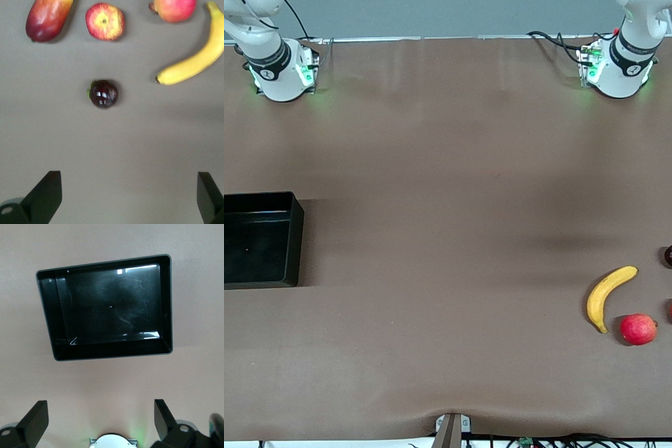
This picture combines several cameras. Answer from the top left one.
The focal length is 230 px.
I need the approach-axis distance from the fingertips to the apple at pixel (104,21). 0.273 metres
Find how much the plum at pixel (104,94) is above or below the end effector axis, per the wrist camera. up by 0.039 metres
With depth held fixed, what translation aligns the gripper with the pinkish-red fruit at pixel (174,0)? right by 0.064 metres; up by 0.209 metres
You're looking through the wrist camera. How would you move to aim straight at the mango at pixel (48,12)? left by 0.168 metres; up by 0.195 metres
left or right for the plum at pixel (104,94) left
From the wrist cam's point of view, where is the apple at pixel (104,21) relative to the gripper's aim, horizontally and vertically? left by 0.062 metres; up by 0.176 metres
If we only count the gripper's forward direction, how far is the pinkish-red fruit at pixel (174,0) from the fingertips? 0.257 metres
